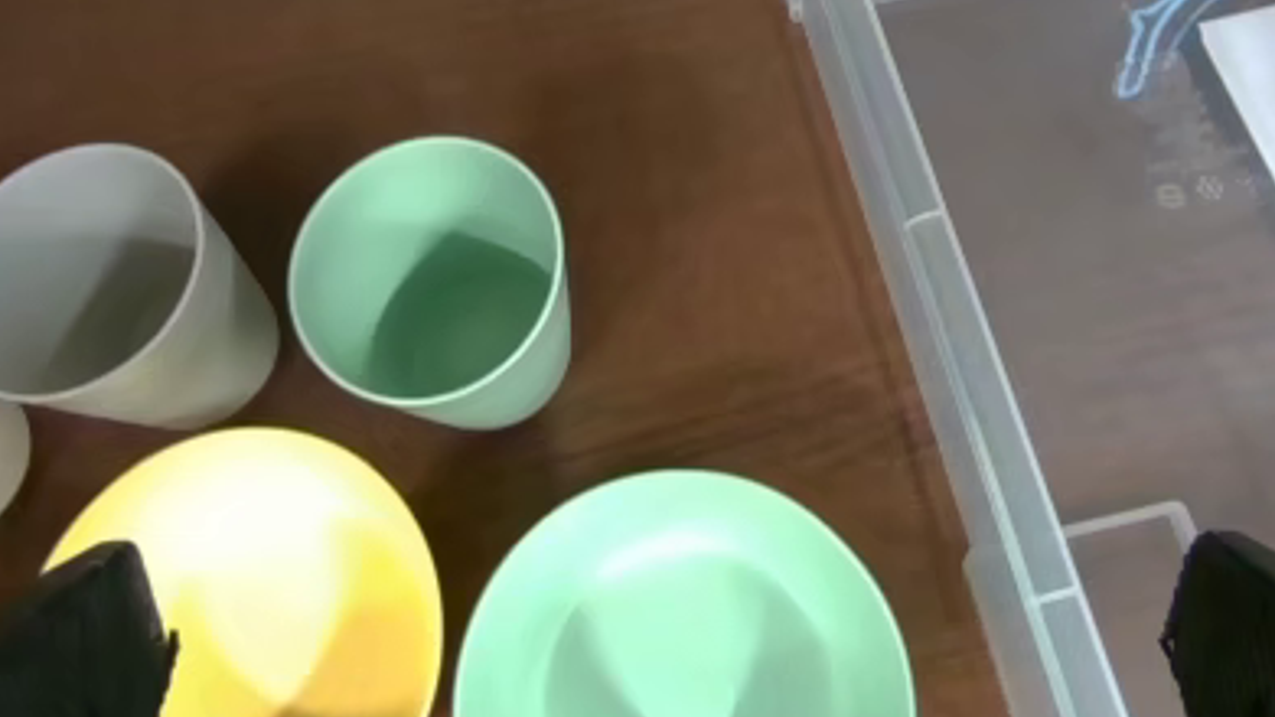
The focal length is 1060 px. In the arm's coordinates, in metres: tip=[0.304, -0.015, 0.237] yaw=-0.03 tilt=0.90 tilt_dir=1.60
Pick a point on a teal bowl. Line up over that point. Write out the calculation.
Teal bowl: pixel (686, 676)
Where the gripper would land: (728, 679)
Offset right in the picture ≈ -0.013 m
Offset up in the picture ≈ 0.001 m
Picture right, in the arm's axes = (cos(yaw), sin(yaw)) = (cos(-0.03), sin(-0.03)) = (1.000, -0.030)
Picture up, in the arm's axes = (-sin(yaw), cos(yaw)) = (0.030, 1.000)
Move = offset right * picture right + offset up * picture up = -0.013 * (1.000, -0.030) + 0.001 * (0.030, 1.000) = (-0.013, 0.001) m
New position = tip + move = (0.304, -0.015) + (-0.013, 0.001) = (0.291, -0.014) m
Distance to move = sqrt((-0.013)^2 + 0.001^2) = 0.013 m
Lined up to begin with (within 0.02 m)? 0.013 < 0.02, so yes
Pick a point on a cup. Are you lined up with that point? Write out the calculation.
Cup: pixel (432, 321)
Where the gripper would land: (728, 679)
Offset right in the picture ≈ -0.101 m
Offset up in the picture ≈ 0.113 m
Picture right, in the arm's axes = (cos(yaw), sin(yaw)) = (cos(-0.03), sin(-0.03)) = (1.000, -0.030)
Picture up, in the arm's axes = (-sin(yaw), cos(yaw)) = (0.030, 1.000)
Move = offset right * picture right + offset up * picture up = -0.101 * (1.000, -0.030) + 0.113 * (0.030, 1.000) = (-0.098, 0.116) m
New position = tip + move = (0.304, -0.015) + (-0.098, 0.116) = (0.206, 0.101) m
Distance to move = sqrt((-0.098)^2 + 0.116^2) = 0.152 m
Lined up (within 0.02 m)? 0.152 >= 0.02, so no
